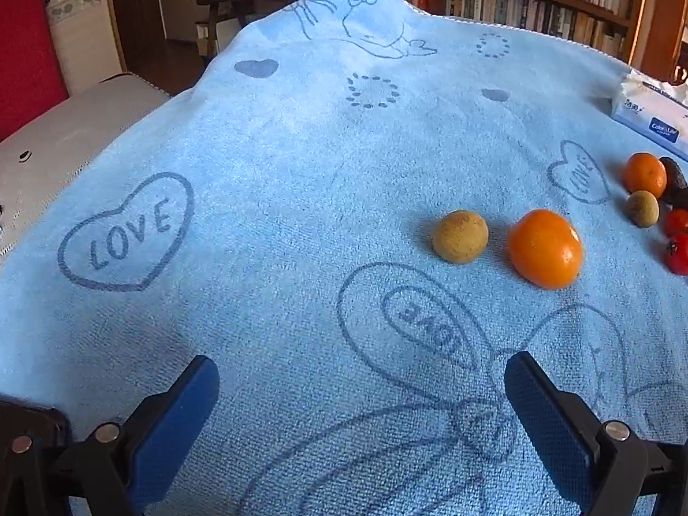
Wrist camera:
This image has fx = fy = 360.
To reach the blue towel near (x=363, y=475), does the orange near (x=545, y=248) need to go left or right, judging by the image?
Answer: left
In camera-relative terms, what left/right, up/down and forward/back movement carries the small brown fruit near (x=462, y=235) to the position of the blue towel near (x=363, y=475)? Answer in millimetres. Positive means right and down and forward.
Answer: (-47, 87, -56)
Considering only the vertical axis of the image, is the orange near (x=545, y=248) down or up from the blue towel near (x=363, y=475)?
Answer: up
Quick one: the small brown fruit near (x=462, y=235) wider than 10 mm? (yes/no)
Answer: Yes.
